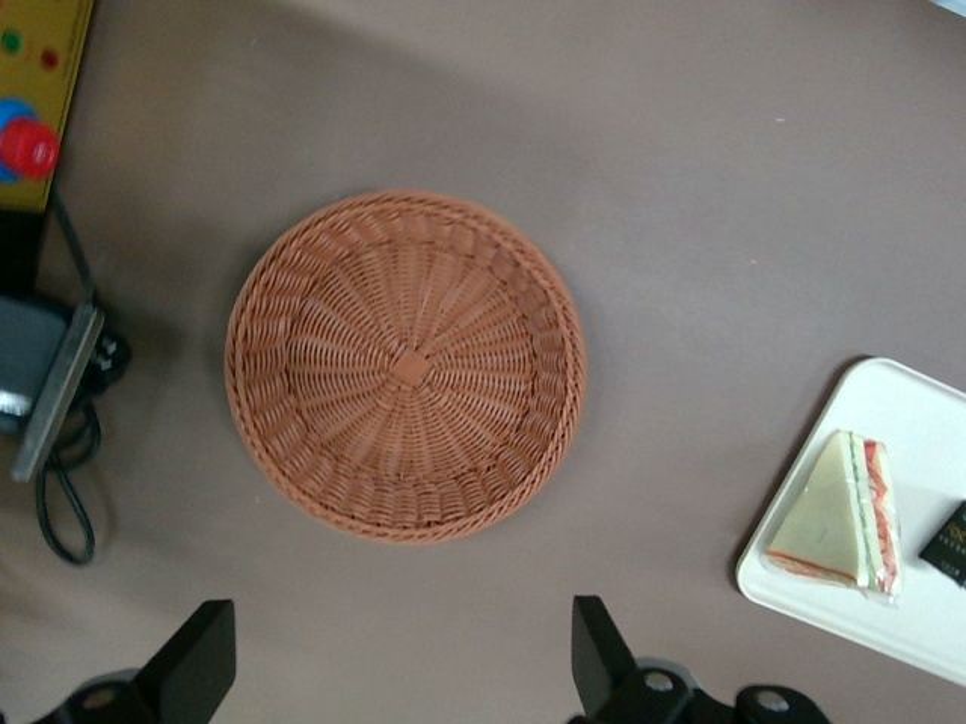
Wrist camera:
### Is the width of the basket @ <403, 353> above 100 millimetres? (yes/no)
Yes

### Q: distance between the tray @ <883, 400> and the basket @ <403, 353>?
452 millimetres

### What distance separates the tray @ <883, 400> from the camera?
550 millimetres

